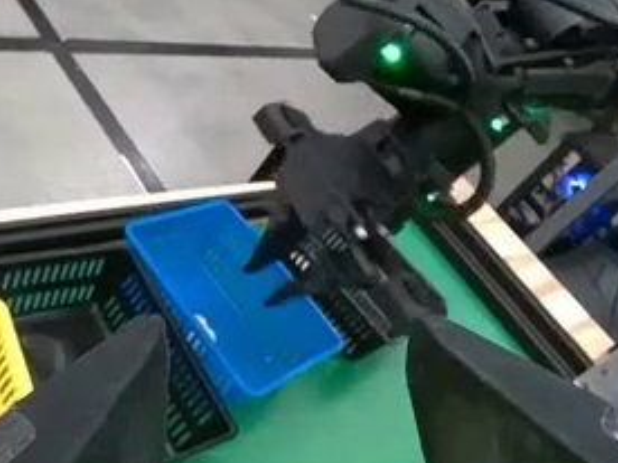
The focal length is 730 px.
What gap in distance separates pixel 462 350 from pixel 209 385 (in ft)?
1.288

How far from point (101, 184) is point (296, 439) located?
151.8 cm

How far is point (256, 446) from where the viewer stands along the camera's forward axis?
0.515m

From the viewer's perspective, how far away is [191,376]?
47.1cm

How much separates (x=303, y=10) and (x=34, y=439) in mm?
3791

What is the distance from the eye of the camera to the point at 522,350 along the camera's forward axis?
0.816 metres

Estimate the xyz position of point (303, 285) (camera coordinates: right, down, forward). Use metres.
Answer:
(-0.005, 0.036, 0.491)

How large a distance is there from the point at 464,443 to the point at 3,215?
494 mm

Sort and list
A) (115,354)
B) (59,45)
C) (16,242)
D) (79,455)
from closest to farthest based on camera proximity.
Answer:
(79,455) < (115,354) < (16,242) < (59,45)

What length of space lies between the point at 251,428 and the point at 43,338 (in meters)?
0.162

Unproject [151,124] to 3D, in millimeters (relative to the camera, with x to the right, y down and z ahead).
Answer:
(-503, -340, 2256)

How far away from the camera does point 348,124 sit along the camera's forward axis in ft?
10.196

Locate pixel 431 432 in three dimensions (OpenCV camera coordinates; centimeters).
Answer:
(1.6, 2.7, 9.9)

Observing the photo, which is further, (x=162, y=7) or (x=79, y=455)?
(x=162, y=7)

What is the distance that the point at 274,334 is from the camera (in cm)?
58.3

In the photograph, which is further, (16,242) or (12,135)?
(12,135)

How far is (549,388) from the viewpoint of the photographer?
8.3cm

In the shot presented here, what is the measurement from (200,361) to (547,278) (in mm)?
607

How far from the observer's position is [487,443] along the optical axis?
0.084 meters

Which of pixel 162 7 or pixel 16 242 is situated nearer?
pixel 16 242

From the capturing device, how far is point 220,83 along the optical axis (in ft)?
8.881

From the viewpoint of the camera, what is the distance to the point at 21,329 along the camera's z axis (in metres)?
0.465

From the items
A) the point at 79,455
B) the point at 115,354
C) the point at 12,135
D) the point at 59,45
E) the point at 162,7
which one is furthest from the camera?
the point at 162,7
